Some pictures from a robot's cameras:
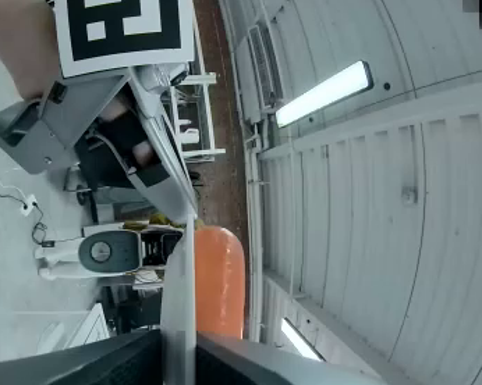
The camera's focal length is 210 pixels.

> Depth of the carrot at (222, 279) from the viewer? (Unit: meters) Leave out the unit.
0.12
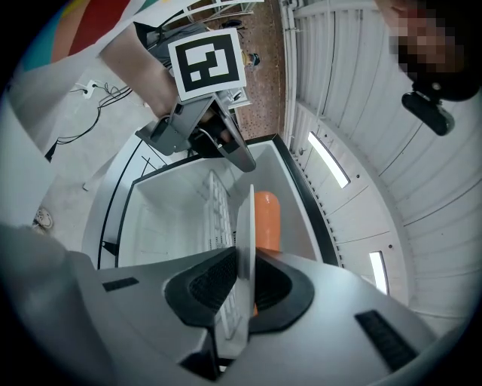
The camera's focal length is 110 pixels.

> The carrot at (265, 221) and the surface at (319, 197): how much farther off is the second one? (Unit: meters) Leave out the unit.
2.52
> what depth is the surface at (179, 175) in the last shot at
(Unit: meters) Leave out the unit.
0.27
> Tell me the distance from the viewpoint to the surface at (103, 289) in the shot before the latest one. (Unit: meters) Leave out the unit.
2.66
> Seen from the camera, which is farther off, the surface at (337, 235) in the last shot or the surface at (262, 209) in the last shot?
surface at (337, 235) in the last shot
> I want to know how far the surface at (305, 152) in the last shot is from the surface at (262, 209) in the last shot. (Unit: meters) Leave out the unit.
3.35
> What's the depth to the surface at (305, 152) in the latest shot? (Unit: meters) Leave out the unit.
2.77
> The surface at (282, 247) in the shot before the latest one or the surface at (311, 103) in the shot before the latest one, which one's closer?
surface at (311, 103) in the shot before the latest one
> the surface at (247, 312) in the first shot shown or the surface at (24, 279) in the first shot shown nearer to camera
surface at (24, 279) in the first shot shown
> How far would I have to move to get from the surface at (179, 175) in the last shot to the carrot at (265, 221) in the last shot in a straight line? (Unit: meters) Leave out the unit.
0.25
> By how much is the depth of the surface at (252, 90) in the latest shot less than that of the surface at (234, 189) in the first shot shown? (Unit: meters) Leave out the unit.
1.49
